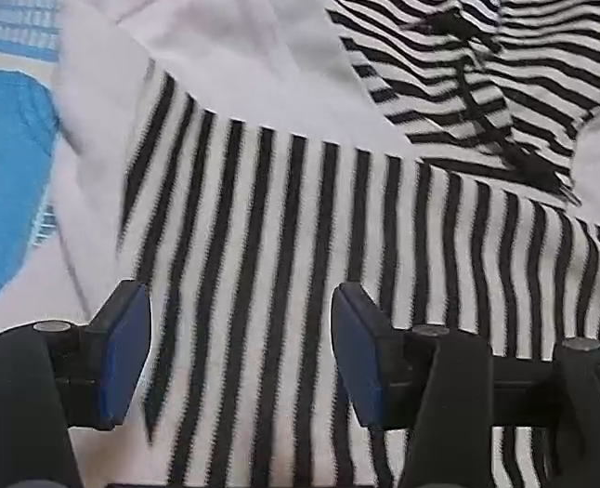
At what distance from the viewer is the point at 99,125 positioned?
0.281 metres

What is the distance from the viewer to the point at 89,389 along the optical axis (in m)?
0.095

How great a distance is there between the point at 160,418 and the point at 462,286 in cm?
14.9

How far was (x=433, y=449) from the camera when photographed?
2.93 inches

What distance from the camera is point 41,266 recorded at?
0.854 feet

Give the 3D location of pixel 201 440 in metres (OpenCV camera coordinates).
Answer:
(-0.035, 0.073, 0.246)

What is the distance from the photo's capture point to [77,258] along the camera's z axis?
0.259 meters

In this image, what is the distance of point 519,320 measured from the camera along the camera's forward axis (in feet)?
1.033

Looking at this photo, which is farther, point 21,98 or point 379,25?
point 379,25

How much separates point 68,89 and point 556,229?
244 mm

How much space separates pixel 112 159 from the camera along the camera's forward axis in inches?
10.87

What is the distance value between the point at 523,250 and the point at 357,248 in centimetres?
8.9

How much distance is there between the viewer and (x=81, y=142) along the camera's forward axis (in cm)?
28.0

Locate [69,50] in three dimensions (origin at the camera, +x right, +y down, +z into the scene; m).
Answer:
(-0.104, -0.086, 0.291)

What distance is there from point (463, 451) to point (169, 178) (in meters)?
0.234

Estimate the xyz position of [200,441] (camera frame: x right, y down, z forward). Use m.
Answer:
(-0.035, 0.074, 0.246)

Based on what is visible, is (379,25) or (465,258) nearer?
(465,258)

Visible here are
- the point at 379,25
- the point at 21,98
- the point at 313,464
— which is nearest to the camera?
the point at 313,464

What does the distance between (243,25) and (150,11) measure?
0.161 feet

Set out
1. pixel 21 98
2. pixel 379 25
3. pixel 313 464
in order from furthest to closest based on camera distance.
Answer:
pixel 379 25 > pixel 21 98 > pixel 313 464

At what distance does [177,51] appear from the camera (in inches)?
13.16

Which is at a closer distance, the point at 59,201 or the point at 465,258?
the point at 59,201

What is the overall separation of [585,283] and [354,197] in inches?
5.10
